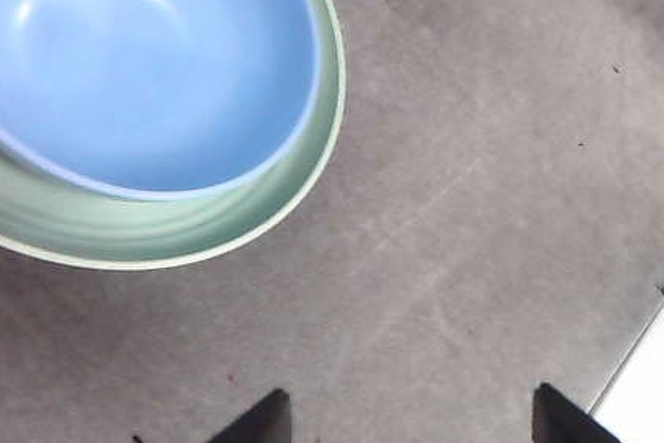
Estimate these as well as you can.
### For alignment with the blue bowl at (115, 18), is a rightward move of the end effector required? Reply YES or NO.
NO.

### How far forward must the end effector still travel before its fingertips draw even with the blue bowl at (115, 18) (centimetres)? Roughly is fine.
22 cm more.

